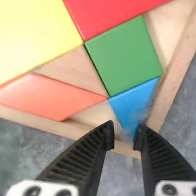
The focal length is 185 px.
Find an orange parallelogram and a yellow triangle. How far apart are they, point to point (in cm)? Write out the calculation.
Orange parallelogram: pixel (47, 96), depth ~ 13.0 cm
Yellow triangle: pixel (31, 36), depth ~ 11.7 cm
Offset in the image plane ~ 3.7 cm
Depth offset = 13.0 - 11.7 = 1.3 cm
Straight-line distance = sqrt(offset in the image plane**2 + depth offset**2) = sqrt(3.7**2 + 1.3**2) = 3.9 cm
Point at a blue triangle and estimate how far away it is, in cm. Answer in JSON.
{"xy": [130, 106], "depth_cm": 12.9}
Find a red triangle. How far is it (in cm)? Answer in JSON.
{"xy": [113, 12], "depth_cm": 11.0}
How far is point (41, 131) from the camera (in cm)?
13.8
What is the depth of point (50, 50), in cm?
12.0
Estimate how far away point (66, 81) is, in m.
0.128
